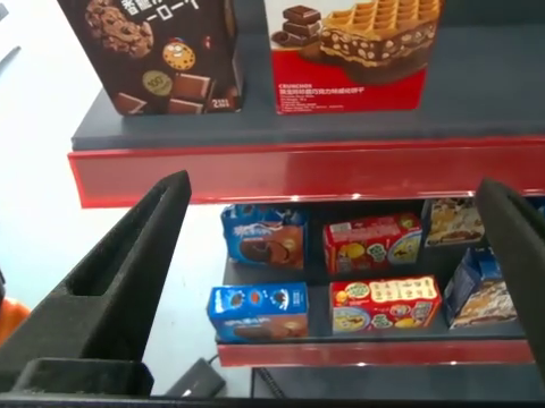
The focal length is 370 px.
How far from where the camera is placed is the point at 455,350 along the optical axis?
0.533 m

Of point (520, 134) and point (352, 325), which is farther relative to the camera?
point (352, 325)

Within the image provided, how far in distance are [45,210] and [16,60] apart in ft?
3.916

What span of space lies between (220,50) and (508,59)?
8.52 inches

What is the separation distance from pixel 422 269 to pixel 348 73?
1.549 feet

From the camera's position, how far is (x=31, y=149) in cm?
175.6

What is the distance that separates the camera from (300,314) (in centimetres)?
49.5

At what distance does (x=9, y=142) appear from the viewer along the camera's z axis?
179.3 cm

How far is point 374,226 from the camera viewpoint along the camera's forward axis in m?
0.566

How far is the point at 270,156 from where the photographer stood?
0.234m

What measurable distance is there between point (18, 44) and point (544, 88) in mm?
2783

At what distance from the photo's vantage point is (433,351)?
538 mm

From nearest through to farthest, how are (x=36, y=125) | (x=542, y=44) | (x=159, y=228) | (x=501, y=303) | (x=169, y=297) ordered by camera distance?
(x=159, y=228)
(x=542, y=44)
(x=501, y=303)
(x=169, y=297)
(x=36, y=125)

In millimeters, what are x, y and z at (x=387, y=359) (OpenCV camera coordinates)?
(177, 240, 553)

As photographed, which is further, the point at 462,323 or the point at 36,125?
the point at 36,125

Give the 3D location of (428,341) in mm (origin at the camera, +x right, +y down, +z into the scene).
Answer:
(229, 203, 524)

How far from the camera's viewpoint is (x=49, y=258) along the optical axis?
54.76 inches

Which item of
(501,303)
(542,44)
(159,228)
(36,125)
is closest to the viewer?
(159,228)

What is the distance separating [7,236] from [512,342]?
1653mm

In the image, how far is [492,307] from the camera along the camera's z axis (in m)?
0.488

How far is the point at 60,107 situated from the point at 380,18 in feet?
6.834

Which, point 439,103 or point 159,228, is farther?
point 439,103

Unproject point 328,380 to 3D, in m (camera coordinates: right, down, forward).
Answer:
(0.132, 0.415, 0.856)
